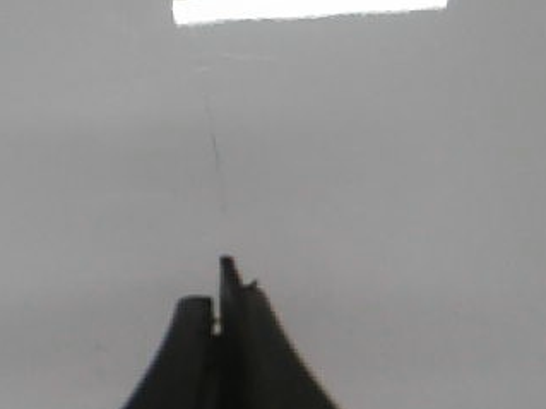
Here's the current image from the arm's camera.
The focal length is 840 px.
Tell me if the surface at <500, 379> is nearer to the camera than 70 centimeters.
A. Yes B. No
A
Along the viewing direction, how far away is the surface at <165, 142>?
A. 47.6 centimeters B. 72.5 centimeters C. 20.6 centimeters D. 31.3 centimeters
D
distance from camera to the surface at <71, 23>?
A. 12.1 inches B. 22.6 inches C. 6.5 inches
A
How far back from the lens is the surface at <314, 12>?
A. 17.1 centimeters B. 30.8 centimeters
B
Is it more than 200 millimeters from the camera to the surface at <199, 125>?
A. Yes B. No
A
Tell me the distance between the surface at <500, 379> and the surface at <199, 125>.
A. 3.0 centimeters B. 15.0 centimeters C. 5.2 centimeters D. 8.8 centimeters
B
